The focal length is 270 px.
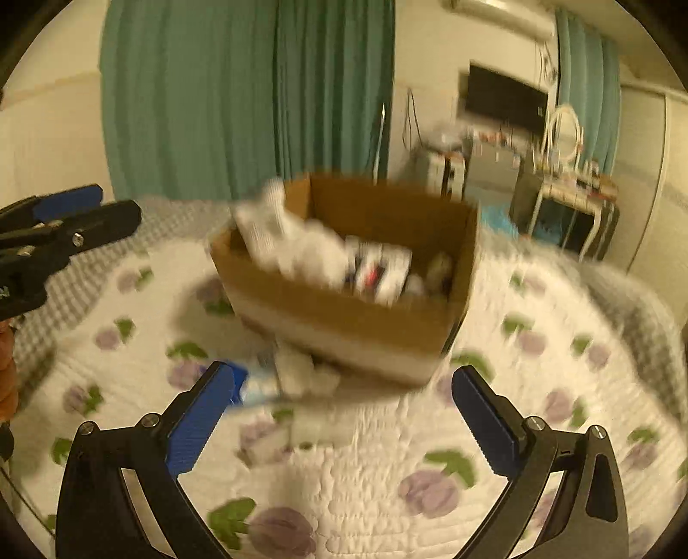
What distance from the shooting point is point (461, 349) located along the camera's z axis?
0.253 m

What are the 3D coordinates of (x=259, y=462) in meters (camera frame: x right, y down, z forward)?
(-0.066, 0.135, 0.168)

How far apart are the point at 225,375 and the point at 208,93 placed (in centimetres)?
144.3

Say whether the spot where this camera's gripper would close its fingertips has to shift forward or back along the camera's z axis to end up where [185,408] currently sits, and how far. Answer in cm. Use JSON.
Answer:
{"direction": "back", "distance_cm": 6.1}

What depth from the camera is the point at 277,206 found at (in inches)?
8.34

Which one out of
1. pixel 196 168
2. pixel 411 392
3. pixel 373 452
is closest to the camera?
pixel 373 452

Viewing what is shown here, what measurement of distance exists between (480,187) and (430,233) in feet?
5.198

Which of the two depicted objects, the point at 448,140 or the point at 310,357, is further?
the point at 448,140

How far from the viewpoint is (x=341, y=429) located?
7.85 inches

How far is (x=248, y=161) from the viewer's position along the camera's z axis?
1.518 metres

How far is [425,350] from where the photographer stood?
0.554ft

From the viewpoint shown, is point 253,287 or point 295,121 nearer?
point 253,287

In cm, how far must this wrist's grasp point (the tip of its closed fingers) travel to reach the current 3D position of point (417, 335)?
5.6

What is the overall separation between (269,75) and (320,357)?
211.8cm

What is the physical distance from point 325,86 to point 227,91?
860mm

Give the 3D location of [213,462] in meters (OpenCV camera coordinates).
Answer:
(-0.104, 0.138, 0.159)

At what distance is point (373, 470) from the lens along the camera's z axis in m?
0.169

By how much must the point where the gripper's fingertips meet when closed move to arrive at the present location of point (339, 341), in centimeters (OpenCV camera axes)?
(-0.5, 0.3, 6.9)

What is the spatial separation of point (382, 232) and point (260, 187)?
5.600 feet

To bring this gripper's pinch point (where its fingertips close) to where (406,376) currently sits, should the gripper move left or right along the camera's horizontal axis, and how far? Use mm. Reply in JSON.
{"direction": "right", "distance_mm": 49}

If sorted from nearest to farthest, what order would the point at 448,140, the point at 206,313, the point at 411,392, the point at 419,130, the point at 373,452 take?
1. the point at 373,452
2. the point at 411,392
3. the point at 206,313
4. the point at 448,140
5. the point at 419,130

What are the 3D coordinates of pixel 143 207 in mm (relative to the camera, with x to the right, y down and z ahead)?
(-514, -208, 516)

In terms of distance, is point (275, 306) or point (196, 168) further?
point (196, 168)

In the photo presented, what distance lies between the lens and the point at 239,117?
1.276m

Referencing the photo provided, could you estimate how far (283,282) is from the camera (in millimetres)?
179

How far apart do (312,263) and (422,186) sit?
1701mm

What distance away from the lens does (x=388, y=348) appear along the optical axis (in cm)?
18.1
